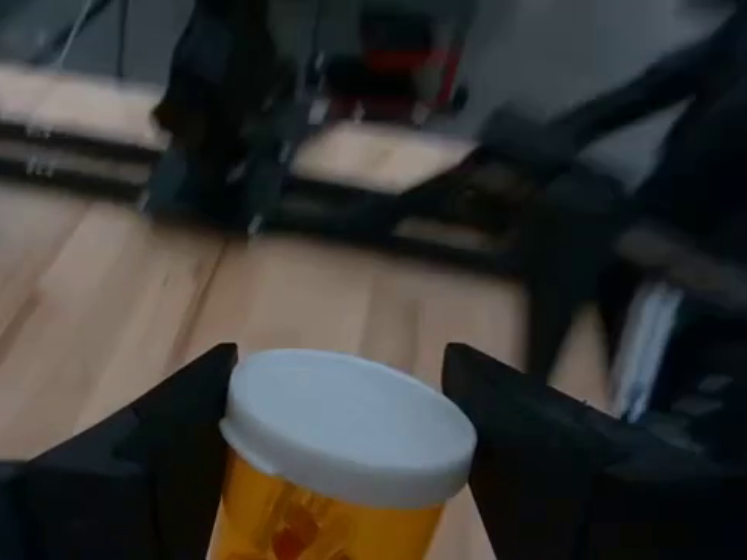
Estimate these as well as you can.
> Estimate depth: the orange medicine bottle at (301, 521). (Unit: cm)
7.8 centimetres.
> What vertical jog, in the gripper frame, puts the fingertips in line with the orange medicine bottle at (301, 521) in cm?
Down: 0.6 centimetres.
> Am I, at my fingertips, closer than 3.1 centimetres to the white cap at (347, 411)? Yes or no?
Yes.
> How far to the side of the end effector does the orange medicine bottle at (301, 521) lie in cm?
Left: 1.0 centimetres.
